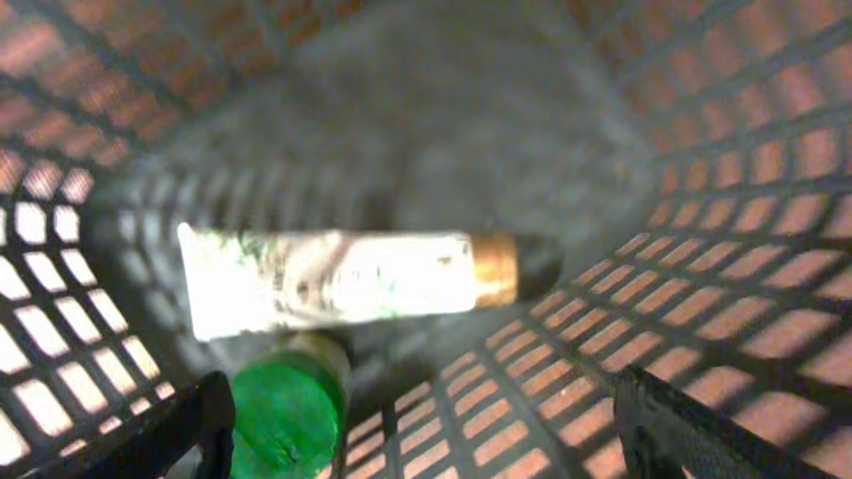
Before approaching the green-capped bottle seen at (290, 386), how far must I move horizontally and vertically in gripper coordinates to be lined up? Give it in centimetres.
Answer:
It's 6.8 centimetres to the left and 8.9 centimetres down.
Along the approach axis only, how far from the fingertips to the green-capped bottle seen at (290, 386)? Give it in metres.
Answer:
Estimated 0.091 metres.
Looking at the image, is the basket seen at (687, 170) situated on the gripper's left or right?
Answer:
Right for the basket seen at (687, 170).
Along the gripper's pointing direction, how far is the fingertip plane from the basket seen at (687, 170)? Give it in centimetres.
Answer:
Looks like 20.0 centimetres.
